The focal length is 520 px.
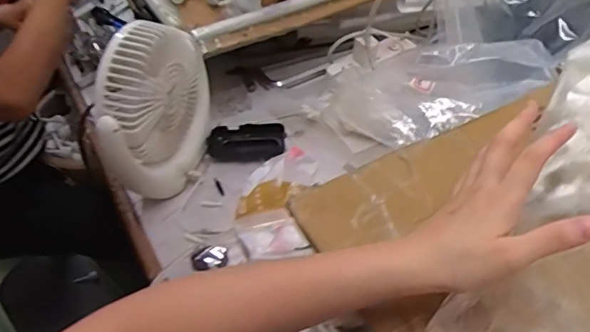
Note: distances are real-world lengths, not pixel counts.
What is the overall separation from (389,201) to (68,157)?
2.449 ft

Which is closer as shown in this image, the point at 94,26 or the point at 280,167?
the point at 280,167

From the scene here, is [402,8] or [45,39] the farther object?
[402,8]

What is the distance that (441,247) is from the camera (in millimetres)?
351

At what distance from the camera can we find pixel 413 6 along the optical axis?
880 millimetres

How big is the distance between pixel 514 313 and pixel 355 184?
0.573ft

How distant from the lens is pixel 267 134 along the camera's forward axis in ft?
2.419

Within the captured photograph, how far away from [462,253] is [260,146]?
0.429 m

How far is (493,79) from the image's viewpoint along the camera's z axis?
2.270 feet

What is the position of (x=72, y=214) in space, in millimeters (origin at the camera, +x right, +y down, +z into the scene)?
(-448, 98, 1041)

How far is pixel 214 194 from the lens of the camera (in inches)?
28.00

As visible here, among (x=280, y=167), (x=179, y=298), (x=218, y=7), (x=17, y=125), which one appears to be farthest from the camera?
(x=17, y=125)

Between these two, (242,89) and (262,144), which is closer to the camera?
(262,144)

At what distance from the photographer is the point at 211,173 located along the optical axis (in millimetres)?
726

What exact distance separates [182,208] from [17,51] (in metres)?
0.344

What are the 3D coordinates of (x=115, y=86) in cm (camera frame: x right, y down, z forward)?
(-19.9, -8.8, 57.2)

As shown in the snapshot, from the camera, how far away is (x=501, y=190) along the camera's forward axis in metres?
0.361

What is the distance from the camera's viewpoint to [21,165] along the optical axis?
957 millimetres

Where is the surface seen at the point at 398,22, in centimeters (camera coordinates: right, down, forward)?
(18.1, -25.0, 90.2)

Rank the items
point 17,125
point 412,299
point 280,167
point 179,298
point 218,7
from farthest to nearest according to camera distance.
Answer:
1. point 17,125
2. point 218,7
3. point 280,167
4. point 412,299
5. point 179,298

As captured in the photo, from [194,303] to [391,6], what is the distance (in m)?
0.692

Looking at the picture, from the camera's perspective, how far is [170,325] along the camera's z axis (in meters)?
0.333

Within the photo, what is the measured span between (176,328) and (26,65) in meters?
0.573
